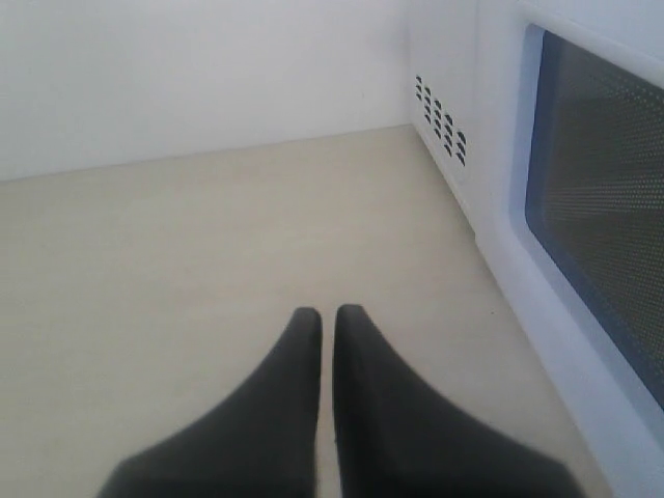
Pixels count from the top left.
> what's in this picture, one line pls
Two dark gripper fingers over a bare tan surface enclosed by white walls, with a dark mesh-like panel on the right.
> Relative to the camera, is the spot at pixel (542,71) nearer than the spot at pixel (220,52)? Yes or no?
Yes
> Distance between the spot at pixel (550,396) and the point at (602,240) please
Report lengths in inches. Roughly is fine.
4
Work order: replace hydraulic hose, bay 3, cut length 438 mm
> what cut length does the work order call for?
438 mm
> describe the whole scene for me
A mostly empty beige surface is bordered by a white wall at the back and a white panel on the right. The right panel has a cluster of small dark holes and a large dark mesh-like section in a rounded frame. Two dark, blurry gripper fingers come up from the bottom of the frame.
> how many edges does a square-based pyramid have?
A square-based pyramid has eight edges.
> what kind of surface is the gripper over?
A plain, flat beige surface with nothing sitting on it.
